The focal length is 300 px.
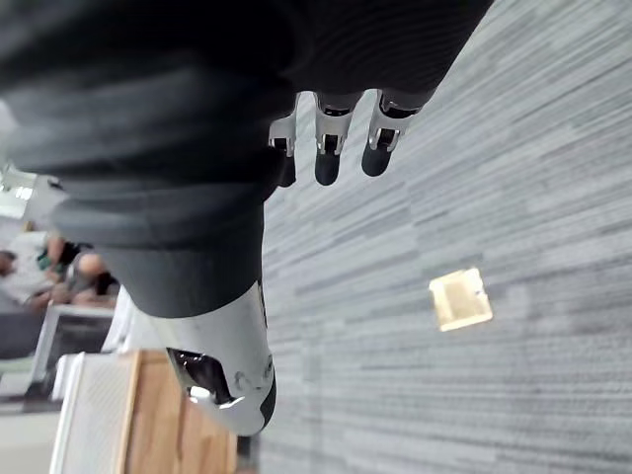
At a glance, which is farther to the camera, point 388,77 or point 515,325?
point 515,325

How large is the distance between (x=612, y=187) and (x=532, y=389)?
341 mm

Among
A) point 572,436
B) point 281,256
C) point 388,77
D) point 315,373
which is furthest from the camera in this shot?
point 281,256

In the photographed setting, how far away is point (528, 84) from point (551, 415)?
0.60 meters

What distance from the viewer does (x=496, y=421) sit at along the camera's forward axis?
0.51 meters

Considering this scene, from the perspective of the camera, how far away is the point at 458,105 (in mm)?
693

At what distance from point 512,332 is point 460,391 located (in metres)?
0.15

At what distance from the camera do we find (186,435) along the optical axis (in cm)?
91.8

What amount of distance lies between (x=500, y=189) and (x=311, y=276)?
1.880ft

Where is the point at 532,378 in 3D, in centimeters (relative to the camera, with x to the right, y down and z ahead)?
(36.3, 21.3, 48.1)

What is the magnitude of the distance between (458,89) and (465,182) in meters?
0.24

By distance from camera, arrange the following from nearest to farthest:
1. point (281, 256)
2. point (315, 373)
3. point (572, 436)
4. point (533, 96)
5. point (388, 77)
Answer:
point (388, 77) < point (572, 436) < point (533, 96) < point (315, 373) < point (281, 256)

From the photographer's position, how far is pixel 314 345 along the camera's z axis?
0.90m

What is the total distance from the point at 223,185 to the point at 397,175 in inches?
31.52

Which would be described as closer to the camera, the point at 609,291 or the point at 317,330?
the point at 609,291

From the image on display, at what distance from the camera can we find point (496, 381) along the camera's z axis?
518 mm

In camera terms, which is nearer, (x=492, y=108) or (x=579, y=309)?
(x=579, y=309)

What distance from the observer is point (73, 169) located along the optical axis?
4.2 cm

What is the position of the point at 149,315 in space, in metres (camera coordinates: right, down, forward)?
(-0.033, 0.014, 0.061)

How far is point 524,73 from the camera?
0.59 metres

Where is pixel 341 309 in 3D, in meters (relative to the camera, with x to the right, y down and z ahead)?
(0.092, 0.176, 0.844)

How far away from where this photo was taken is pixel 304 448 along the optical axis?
83.4cm

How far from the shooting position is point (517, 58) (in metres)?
0.61
